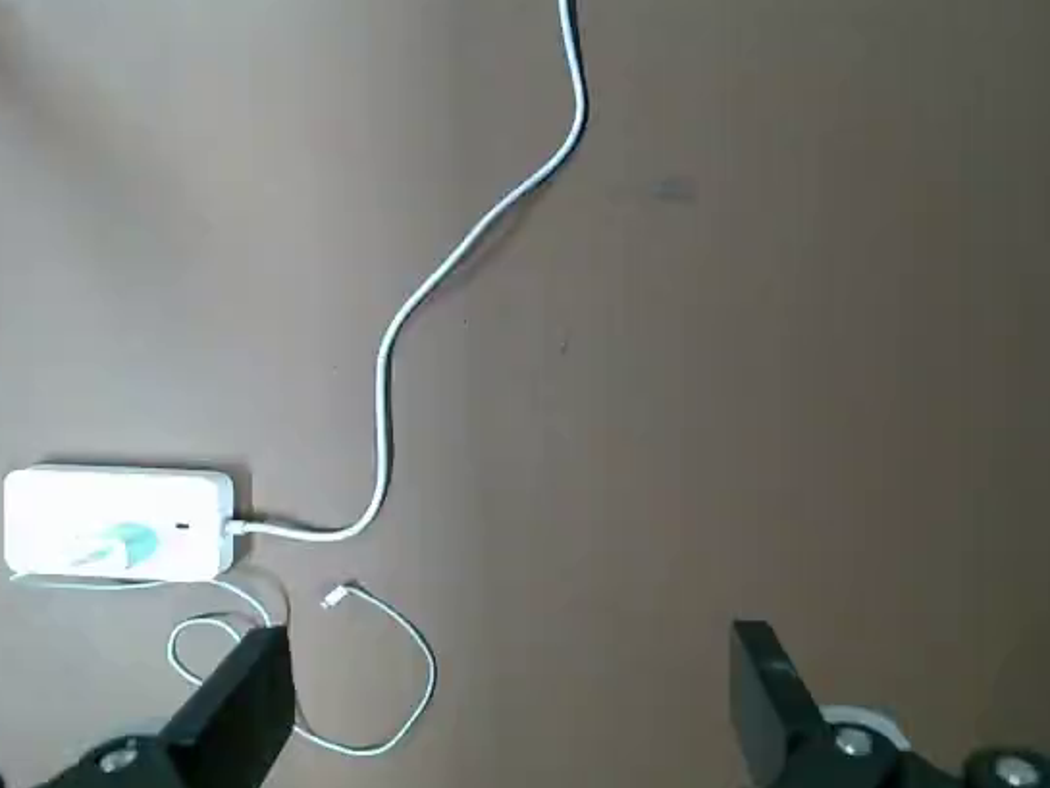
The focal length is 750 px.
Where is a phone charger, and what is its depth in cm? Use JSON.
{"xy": [87, 521], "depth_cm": 61.3}
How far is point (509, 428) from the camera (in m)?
0.63
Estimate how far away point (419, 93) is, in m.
0.61
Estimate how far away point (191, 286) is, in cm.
62.6
